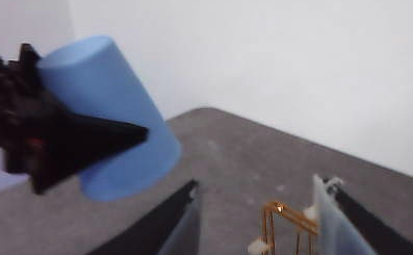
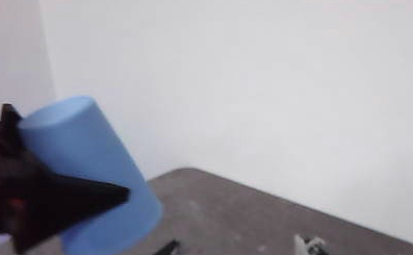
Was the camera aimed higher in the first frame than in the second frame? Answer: no
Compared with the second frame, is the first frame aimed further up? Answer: no
